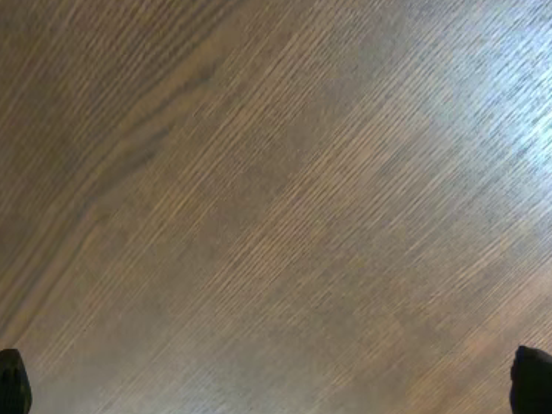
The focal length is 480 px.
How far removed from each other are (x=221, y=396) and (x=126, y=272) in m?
0.106

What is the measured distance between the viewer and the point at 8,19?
0.693 feet

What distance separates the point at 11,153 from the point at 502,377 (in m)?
0.324

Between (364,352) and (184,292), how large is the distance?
119 mm

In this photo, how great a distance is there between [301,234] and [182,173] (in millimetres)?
72

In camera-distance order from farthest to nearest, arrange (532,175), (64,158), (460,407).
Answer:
(460,407), (532,175), (64,158)

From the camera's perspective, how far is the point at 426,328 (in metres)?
0.298

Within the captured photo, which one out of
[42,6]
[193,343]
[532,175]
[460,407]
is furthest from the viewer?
[460,407]

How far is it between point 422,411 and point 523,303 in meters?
0.099

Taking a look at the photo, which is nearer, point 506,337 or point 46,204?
point 46,204

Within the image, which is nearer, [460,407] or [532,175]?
[532,175]

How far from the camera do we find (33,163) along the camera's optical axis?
23.9 centimetres

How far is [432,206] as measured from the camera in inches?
10.42

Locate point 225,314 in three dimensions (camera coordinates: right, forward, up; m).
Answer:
(-0.030, 0.284, -0.063)

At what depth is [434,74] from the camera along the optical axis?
0.236m

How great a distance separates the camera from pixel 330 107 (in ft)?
0.782

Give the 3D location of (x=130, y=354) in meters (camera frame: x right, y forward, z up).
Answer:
(-0.089, 0.290, -0.090)

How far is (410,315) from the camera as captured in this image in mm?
293

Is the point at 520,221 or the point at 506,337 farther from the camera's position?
the point at 506,337

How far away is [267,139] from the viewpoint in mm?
243

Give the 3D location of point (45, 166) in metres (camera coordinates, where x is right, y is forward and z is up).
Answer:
(-0.118, 0.240, 0.021)

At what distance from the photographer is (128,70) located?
0.735 feet
